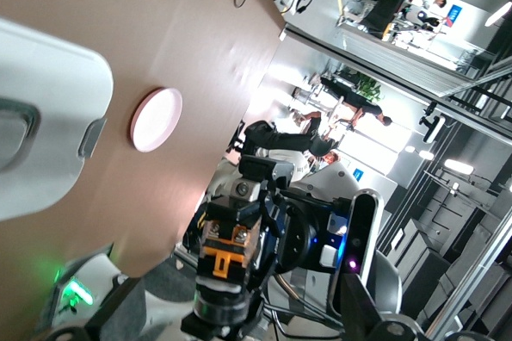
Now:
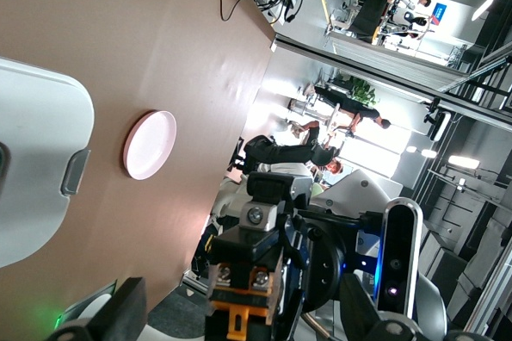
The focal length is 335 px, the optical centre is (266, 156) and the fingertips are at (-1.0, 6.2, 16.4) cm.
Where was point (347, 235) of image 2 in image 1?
[320, 215]
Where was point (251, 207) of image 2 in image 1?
[240, 182]
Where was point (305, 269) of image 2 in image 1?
[280, 238]
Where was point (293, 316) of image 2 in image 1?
[266, 272]
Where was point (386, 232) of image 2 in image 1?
[352, 215]
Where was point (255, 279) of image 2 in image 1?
[237, 234]
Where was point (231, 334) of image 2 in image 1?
[215, 271]
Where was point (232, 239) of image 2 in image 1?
[223, 204]
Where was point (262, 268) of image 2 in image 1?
[243, 226]
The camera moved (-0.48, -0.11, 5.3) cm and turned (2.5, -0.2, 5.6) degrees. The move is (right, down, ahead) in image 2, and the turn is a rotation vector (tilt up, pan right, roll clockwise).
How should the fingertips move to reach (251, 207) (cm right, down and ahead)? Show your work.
In image 1: (240, 182)
Lens distortion: small
Without the rotation = (240, 182) rotated by (-2.5, 0.2, -5.6) degrees = (244, 199)
Parallax in y = 199 - 207 = -8 px, too small to triangulate
Estimated depth ~ 21.0 cm
Right of the camera = (x - centre x) * depth / focal length = (251 - 266) * 21.0 / 335 = -0.9 cm
Down from the camera = (y - centre y) * depth / focal length = (207 - 156) * 21.0 / 335 = 3.2 cm
From the fingertips = (right, down, depth) - fingertips = (-0.9, 3.2, 21.0) - (-1.0, 6.2, 16.4) = (0.1, -3.0, 4.6) cm
Between the fingers? no
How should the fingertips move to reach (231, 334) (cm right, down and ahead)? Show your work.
In image 1: (215, 271)
Lens distortion: small
Without the rotation = (215, 271) rotated by (-2.5, 0.2, -5.6) degrees = (228, 292)
Parallax in y = 292 - 334 = -42 px
Pixels from centre = 292 - 156 = 136 px
Depth = (focal length * move down - pixels from centre * move ahead) / parallax = (335 * (-0.11) - 136 * 5.3) / (-42) = (-36.85 - 720.8) / (-42) = -757.65 / (-42) = 18.0 cm
Right of the camera = (x - centre x) * depth / focal length = (231 - 266) * 18.0 / 335 = -1.9 cm
Down from the camera = (y - centre y) * depth / focal length = (334 - 156) * 18.0 / 335 = 9.6 cm
From the fingertips = (right, down, depth) - fingertips = (-1.9, 9.6, 18.0) - (-1.0, 6.2, 16.4) = (-0.9, 3.4, 1.6) cm
Between the fingers? no
